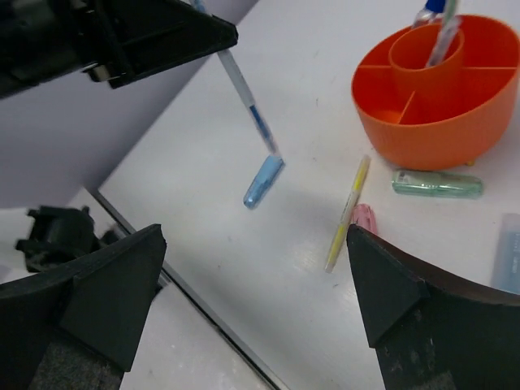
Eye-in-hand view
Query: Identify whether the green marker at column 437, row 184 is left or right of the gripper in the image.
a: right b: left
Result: a
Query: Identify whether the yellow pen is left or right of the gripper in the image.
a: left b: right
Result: b
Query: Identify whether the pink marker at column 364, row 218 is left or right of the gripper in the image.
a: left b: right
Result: b
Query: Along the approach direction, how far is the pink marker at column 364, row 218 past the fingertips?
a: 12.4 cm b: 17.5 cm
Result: a
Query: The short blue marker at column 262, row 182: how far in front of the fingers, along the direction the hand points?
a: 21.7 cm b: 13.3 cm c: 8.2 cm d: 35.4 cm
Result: a
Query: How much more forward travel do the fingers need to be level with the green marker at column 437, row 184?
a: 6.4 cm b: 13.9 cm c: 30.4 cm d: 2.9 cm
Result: b
